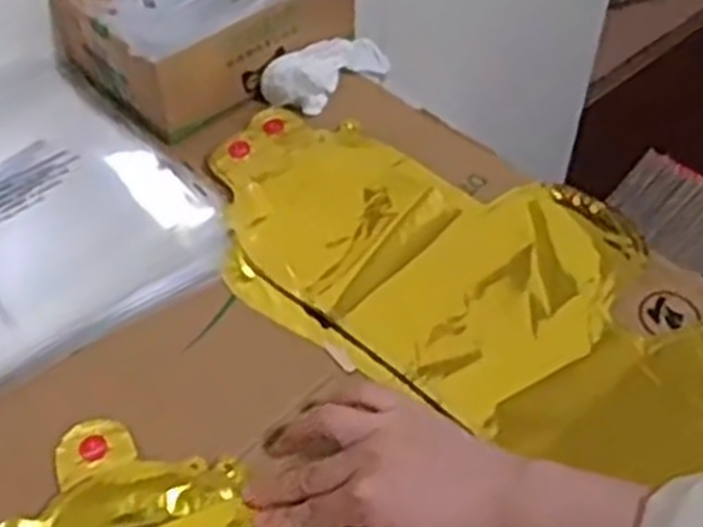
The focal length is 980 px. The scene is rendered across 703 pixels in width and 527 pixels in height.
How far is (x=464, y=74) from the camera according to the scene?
1568mm

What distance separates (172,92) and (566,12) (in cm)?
93.8

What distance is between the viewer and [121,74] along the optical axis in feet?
2.26

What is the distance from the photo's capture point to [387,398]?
52.1 cm

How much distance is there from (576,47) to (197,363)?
1.08m

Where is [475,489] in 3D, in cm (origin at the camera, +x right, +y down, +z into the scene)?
(6.0, 10.9, 47.1)

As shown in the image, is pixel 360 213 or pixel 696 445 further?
pixel 360 213

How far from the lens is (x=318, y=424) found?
1.670 ft

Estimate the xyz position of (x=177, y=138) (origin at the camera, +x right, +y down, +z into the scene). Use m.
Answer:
(-0.122, -0.089, 0.696)

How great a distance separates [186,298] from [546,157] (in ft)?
3.62

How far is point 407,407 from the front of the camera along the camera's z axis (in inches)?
20.49

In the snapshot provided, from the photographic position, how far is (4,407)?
21.94 inches

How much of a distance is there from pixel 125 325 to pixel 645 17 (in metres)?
1.80

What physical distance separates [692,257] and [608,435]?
1.648ft

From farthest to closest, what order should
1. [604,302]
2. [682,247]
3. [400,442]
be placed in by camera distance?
[682,247] > [604,302] > [400,442]

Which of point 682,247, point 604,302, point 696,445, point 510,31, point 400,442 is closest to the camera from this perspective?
point 400,442

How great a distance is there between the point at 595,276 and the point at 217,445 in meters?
0.26

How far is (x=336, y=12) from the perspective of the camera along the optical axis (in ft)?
2.42

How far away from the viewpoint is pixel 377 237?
62.7cm

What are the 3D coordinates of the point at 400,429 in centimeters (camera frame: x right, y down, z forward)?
(2.5, 8.5, 50.0)

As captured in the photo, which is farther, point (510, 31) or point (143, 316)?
point (510, 31)

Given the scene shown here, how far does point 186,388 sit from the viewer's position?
1.884 ft

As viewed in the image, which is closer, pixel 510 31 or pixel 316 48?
pixel 316 48
